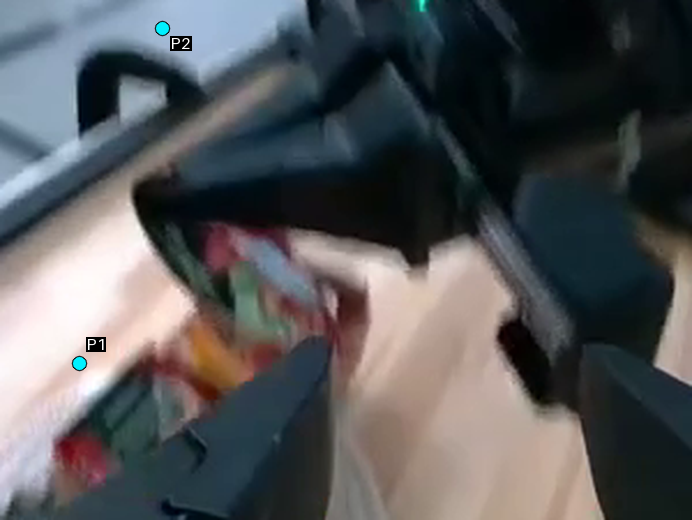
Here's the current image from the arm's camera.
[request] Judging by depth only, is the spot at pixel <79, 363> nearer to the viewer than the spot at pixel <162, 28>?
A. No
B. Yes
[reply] B
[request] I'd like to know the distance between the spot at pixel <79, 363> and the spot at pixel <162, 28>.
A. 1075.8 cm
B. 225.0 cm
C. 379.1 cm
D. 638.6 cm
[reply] B
